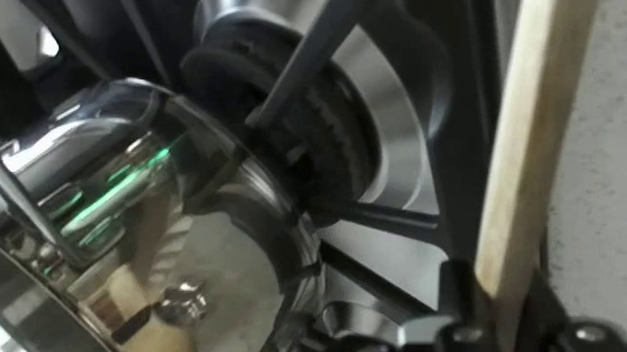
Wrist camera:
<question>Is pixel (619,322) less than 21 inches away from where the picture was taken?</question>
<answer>Yes</answer>
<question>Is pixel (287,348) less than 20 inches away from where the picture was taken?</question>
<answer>Yes</answer>
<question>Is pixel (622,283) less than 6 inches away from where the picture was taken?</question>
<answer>No</answer>
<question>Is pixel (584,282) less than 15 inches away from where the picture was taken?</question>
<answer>Yes</answer>
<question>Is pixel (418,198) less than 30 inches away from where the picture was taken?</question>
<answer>Yes</answer>
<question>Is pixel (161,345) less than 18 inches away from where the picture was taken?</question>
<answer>Yes</answer>
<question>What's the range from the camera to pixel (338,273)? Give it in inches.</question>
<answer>13.4 inches</answer>
